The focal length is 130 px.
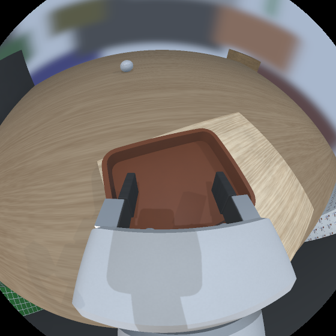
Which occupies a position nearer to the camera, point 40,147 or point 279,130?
point 40,147

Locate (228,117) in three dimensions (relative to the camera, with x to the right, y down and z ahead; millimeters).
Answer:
(115, -95, 212)

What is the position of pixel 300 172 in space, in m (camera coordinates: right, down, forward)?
(0.272, 0.009, 0.163)

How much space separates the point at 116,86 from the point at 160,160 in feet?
0.856

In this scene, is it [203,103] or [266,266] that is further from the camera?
[203,103]

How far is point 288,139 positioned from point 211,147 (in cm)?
24.5

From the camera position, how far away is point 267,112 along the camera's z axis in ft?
0.851

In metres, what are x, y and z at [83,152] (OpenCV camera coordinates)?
(-0.119, -0.022, 0.155)

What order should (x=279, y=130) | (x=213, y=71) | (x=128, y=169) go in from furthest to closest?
(x=213, y=71), (x=279, y=130), (x=128, y=169)

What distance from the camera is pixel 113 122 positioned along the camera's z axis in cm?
18.8

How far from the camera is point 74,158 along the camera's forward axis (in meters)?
0.150

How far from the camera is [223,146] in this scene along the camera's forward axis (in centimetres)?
14.3

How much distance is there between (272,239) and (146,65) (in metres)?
0.551

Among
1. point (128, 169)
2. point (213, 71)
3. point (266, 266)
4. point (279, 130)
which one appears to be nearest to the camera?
point (266, 266)

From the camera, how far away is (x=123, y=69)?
0.305 m

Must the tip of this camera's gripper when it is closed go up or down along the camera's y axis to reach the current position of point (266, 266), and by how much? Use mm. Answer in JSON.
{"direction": "down", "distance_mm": 23}

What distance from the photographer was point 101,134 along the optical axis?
0.570 feet

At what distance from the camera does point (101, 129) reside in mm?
180

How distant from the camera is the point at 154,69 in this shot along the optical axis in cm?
34.2

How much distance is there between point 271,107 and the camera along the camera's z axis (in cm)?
28.6

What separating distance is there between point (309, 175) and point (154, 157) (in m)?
0.332

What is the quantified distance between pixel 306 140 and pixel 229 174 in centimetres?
39.7

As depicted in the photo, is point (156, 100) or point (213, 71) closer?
point (156, 100)

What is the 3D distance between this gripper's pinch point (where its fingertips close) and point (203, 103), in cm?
19.7

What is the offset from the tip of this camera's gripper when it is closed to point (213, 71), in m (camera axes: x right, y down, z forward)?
(0.172, -0.390, 0.269)

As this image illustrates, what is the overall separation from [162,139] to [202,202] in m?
0.082

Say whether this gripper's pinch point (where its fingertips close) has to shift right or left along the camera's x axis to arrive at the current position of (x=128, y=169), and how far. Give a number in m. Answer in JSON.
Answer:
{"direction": "left", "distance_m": 0.051}
